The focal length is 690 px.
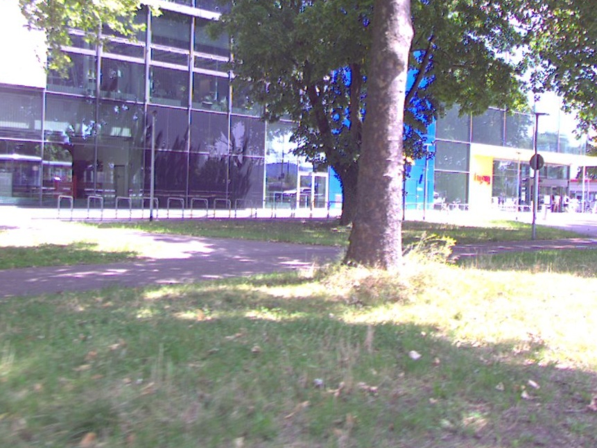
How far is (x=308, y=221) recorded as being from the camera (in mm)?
30319

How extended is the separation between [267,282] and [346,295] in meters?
1.37

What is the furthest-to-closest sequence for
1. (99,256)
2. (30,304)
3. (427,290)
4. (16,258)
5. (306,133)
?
(306,133) > (99,256) > (16,258) > (427,290) > (30,304)

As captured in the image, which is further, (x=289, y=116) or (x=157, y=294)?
(x=289, y=116)

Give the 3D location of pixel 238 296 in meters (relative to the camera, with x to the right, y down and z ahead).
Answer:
(-0.68, 0.78, 7.77)

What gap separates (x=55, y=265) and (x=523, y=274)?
8469mm

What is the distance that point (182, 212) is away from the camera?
32.6m

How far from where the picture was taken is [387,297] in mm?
7829

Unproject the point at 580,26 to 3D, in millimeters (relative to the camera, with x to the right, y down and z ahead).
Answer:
(6354, -4306, 15708)

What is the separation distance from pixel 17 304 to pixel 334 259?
387 cm

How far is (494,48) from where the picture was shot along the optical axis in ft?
108

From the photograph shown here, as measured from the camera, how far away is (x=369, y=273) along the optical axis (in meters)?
8.43

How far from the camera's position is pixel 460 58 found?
34.9 metres

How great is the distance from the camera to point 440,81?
31.8m

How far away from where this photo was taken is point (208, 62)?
139 feet

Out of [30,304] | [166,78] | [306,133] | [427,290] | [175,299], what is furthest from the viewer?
[166,78]

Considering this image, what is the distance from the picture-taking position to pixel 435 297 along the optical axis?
7729 millimetres

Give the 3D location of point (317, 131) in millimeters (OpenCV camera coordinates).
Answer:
(820, -3846, 29577)

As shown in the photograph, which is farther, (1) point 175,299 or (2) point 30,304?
(1) point 175,299

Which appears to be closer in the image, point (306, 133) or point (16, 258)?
point (16, 258)

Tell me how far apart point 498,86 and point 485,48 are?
2183mm

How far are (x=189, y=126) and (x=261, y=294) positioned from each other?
96.8 feet

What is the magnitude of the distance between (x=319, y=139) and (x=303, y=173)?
1420 centimetres
